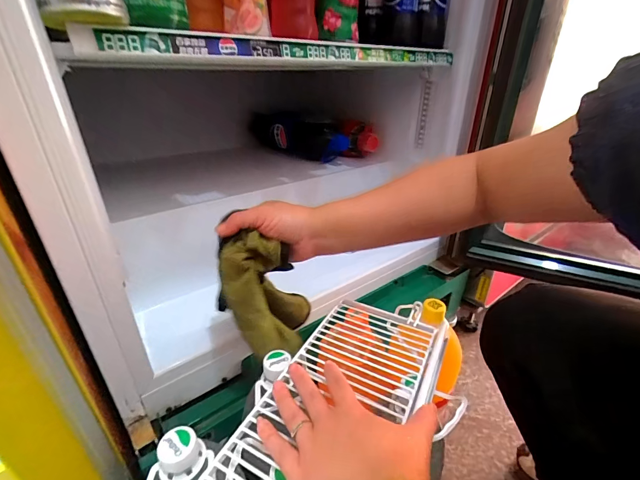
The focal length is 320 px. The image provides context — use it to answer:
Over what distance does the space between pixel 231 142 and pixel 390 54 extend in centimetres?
54.8

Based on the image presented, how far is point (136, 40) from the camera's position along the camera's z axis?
309mm

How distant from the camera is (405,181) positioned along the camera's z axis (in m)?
0.370

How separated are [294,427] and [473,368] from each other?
2.093 feet

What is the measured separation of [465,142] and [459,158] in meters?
0.388

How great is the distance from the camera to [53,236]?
295 mm

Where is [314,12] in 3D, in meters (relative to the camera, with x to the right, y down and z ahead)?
(-0.008, -0.315, 0.448)

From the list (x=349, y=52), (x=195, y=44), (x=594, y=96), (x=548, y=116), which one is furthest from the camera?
(x=548, y=116)

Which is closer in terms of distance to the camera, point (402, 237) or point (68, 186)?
point (68, 186)

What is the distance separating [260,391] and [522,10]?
659mm

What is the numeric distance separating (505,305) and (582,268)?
350 millimetres

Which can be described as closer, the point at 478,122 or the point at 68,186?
the point at 68,186

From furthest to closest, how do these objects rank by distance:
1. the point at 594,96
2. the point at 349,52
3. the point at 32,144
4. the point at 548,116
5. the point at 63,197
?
the point at 548,116
the point at 349,52
the point at 63,197
the point at 32,144
the point at 594,96

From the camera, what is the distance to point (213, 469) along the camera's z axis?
0.259 meters

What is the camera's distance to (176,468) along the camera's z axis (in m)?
0.280

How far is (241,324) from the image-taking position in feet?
1.235

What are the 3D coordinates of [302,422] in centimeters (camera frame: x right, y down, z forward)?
(-1.5, 15.4, 27.3)

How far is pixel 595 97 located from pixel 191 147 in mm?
898

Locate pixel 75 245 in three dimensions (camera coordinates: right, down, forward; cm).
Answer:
(-23.3, 0.5, 30.8)

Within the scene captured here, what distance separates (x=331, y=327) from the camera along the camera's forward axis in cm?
40.9

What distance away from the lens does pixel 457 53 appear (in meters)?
0.608

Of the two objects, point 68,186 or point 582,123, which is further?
point 68,186

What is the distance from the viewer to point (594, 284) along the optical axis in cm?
61.1
